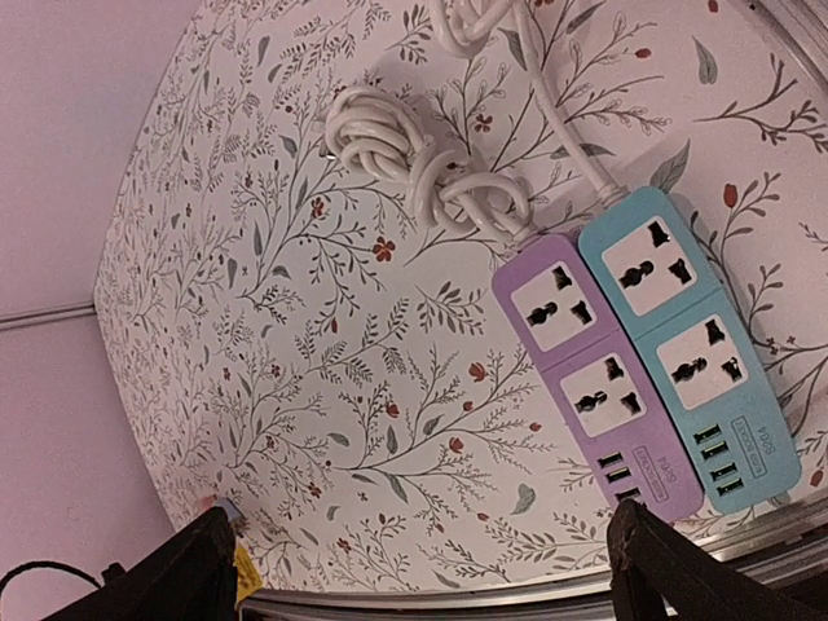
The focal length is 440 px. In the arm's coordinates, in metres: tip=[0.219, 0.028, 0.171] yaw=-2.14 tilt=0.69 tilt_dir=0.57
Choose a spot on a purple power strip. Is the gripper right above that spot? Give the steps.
Purple power strip: at (582, 352)
Where the gripper would land: (587, 378)
Error right in the image ≈ -0.004 m
Error up in the image ≈ 0.013 m
Image right, in the arm's axes = (cos(yaw), sin(yaw)) = (cos(-2.14), sin(-2.14)) = (-0.539, -0.842)
Image up, in the arm's axes = (-sin(yaw), cos(yaw)) = (0.842, -0.539)
Move = error right × image right + error up × image up = -0.004 × (-0.539, -0.842) + 0.013 × (0.842, -0.539) = (0.013, -0.004) m
Goal = tip + move = (0.219, 0.028) + (0.013, -0.004) = (0.232, 0.024) m
Length of the move = √(0.013² + (-0.004)²) = 0.014 m
Lined up (within 0.02 m)? 0.014 < 0.02, so yes
